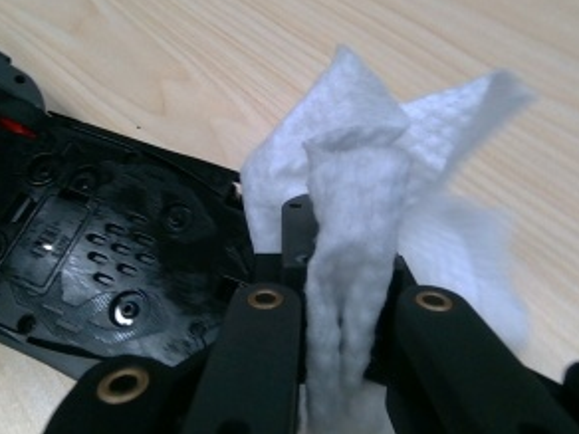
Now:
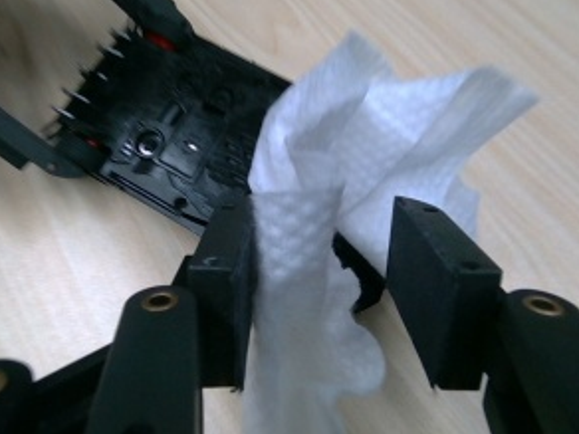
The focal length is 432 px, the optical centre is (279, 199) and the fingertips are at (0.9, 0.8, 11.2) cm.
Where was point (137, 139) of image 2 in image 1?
out of view
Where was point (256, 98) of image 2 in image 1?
[127, 174]
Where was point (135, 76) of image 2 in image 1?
out of view
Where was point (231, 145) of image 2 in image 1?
[95, 237]
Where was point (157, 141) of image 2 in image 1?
out of view
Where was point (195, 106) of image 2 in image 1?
[49, 195]
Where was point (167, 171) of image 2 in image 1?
[10, 283]
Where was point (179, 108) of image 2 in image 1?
[29, 200]
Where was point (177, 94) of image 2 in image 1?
[28, 184]
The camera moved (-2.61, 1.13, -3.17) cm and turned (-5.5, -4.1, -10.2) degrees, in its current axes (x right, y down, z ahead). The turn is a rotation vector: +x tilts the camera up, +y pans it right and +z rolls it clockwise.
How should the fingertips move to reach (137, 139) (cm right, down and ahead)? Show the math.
Match in image 1: out of view, so can't triangulate
Depth by eye ≈ 15.5 cm
Right of the camera = (x − centre x) × depth ÷ focal length = (137 − 279) × 15.5 ÷ 432 = -5.1 cm
Down from the camera = (y − centre y) × depth ÷ focal length = (139 − 199) × 15.5 ÷ 432 = -2.2 cm
From the fingertips = (right, down, depth) − fingertips = (-5.1, -2.2, 15.5) − (0.9, 0.8, 11.2) = (-6.0, -3.0, 4.3) cm
Between the fingers? no
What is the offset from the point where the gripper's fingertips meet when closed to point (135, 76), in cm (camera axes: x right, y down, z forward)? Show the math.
Match in image 1: out of view, so can't triangulate
Depth by eye ≈ 16.4 cm
Right of the camera = (x − centre x) × depth ÷ focal length = (135 − 279) × 16.4 ÷ 432 = -5.5 cm
Down from the camera = (y − centre y) × depth ÷ focal length = (76 − 199) × 16.4 ÷ 432 = -4.7 cm
From the fingertips = (right, down, depth) − fingertips = (-5.5, -4.7, 16.4) − (0.9, 0.8, 11.2) = (-6.4, -5.5, 5.2) cm
Between the fingers? no
